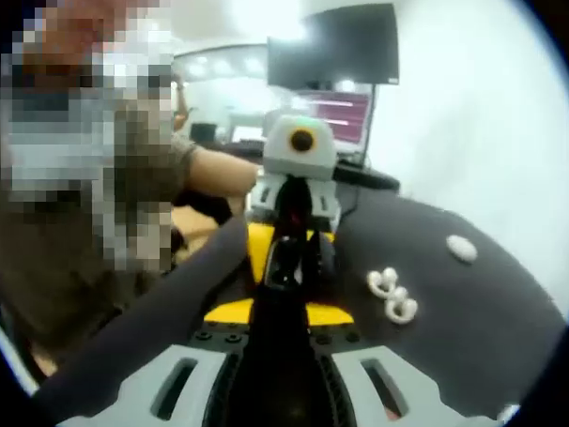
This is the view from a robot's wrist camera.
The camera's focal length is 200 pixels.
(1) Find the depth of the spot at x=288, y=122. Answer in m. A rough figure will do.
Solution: Close to 0.18 meters.
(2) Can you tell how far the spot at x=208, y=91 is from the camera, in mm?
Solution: Its depth is about 2201 millimeters.
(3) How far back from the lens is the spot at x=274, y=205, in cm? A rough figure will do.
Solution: Maybe 18 centimeters.
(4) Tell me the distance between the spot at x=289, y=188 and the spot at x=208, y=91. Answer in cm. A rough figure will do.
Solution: They're about 277 centimeters apart.
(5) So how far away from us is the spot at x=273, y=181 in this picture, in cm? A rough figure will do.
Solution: Roughly 21 centimeters from the viewpoint.
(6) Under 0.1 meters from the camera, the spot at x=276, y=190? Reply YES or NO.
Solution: NO
